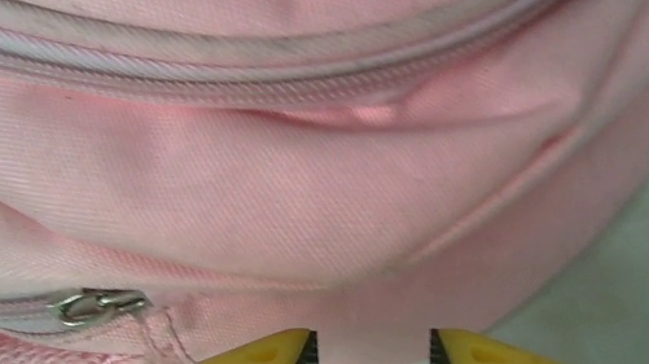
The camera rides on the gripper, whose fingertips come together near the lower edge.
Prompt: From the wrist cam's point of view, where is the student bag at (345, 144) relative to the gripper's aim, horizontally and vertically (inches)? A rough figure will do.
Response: The offset is 0 inches left and 1 inch up.

